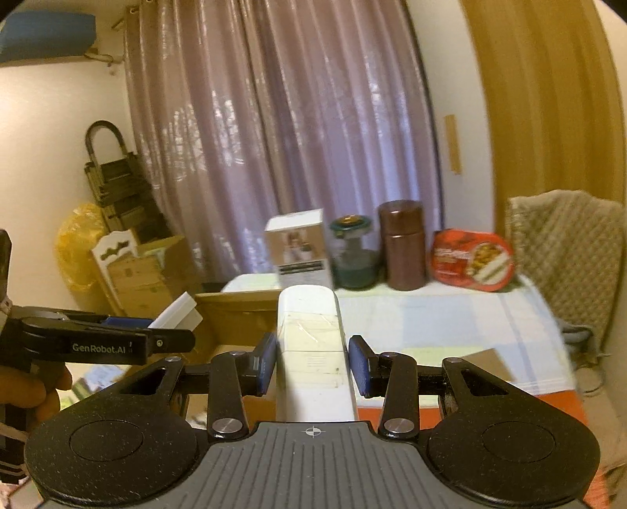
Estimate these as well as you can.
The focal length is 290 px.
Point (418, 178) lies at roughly 1416 mm from the camera.
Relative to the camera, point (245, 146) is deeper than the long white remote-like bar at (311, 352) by 1402 mm.
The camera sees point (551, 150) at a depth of 504 mm.
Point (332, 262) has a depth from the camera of 705 mm.
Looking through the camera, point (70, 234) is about 1148 mm away.
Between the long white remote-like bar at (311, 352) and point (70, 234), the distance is 1654 mm.
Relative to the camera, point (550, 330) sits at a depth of 412 mm.
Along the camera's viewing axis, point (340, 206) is 1568 mm out.
